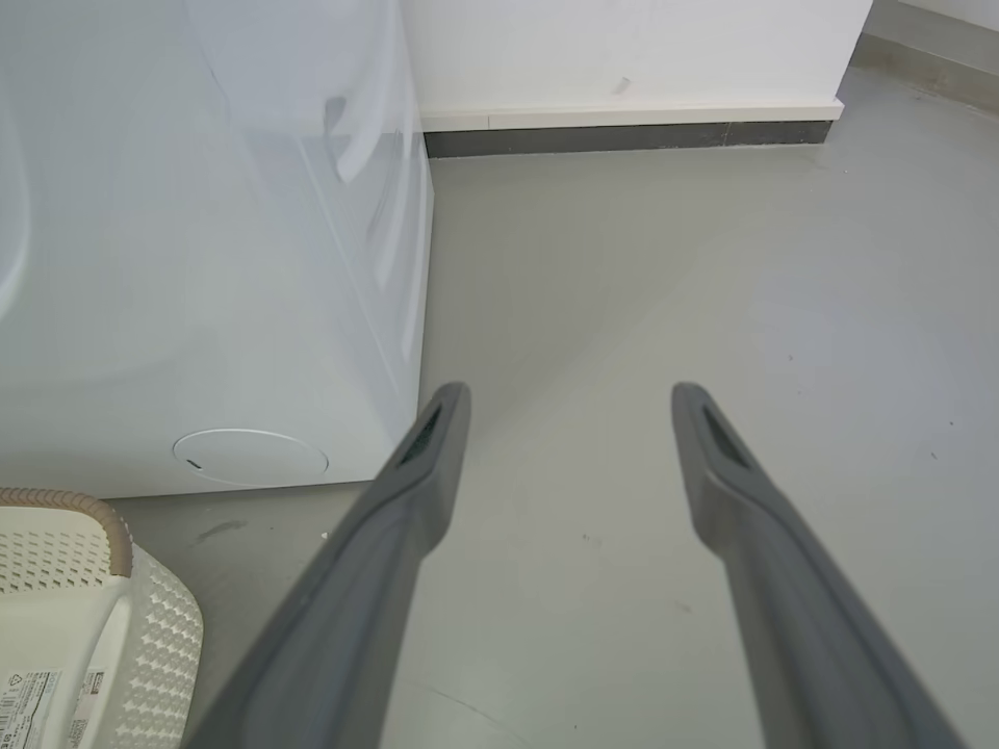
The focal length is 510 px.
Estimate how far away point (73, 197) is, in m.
0.218
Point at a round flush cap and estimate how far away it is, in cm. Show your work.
Position in the image: (250, 455)
Edges: (180, 458), (326, 458)
Apparent size = 326 - 180 = 146 px
True size ≈ 11.3 cm
Depth = focal length × true size / apparent size = 510 × 11.3 / 146 = 39.5 cm
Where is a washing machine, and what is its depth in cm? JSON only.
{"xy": [210, 260], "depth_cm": 25.6}
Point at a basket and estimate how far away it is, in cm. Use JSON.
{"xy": [34, 498], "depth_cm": 32.8}
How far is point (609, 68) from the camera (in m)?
0.773
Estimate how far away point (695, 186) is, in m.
0.822
